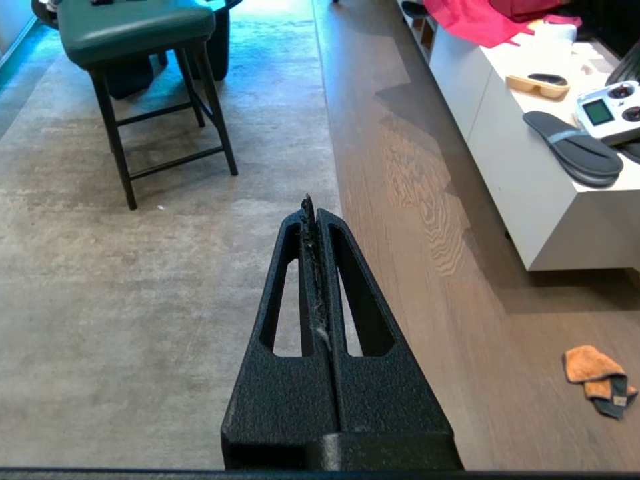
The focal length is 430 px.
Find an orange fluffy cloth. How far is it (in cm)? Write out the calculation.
Pixel: (593, 371)
Edges: (584, 394), (616, 362)
Apparent size = sqrt((616 - 584)^2 + (394 - 362)^2) = 45 px
Actual size ≈ 10.8 cm
Distance = focal length * actual size / apparent size = 430 * 10.8 / 45 = 103.2 cm
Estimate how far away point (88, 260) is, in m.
1.418
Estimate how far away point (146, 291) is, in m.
1.328
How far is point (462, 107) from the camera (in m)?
1.607
